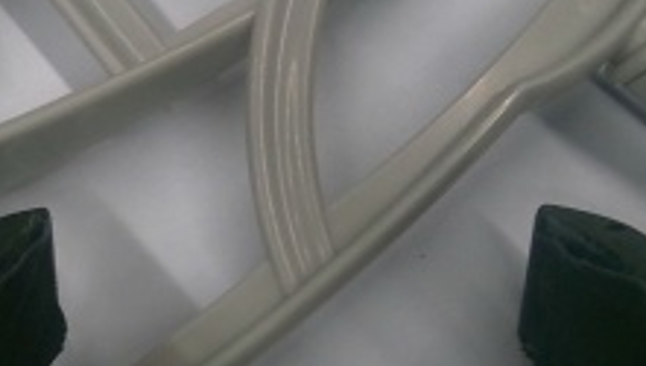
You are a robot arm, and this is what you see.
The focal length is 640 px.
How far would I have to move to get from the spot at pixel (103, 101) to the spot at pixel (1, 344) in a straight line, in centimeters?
4.1cm
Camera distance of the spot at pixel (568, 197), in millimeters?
About 110mm from the camera.
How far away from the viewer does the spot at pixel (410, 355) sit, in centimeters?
Approximately 10.3cm.
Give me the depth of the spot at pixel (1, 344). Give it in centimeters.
The camera is 6.6cm from the spot at pixel (1, 344).
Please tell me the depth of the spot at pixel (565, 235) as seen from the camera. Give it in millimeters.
About 82mm.
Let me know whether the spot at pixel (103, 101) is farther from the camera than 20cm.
no
